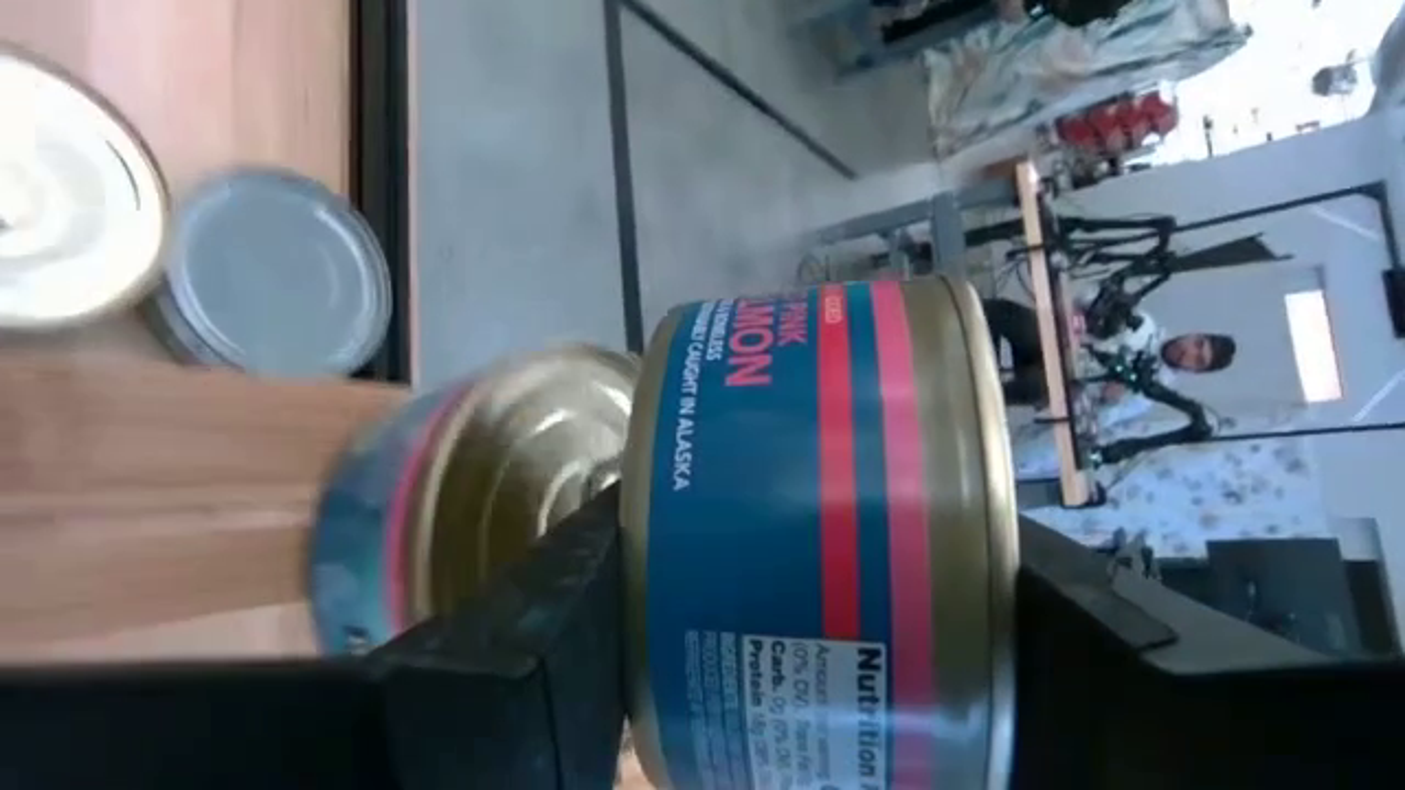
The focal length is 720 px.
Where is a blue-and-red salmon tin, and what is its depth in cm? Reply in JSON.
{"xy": [824, 516], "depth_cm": 8.0}
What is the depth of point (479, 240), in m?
1.484
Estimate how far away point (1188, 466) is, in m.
3.510
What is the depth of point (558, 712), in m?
0.068
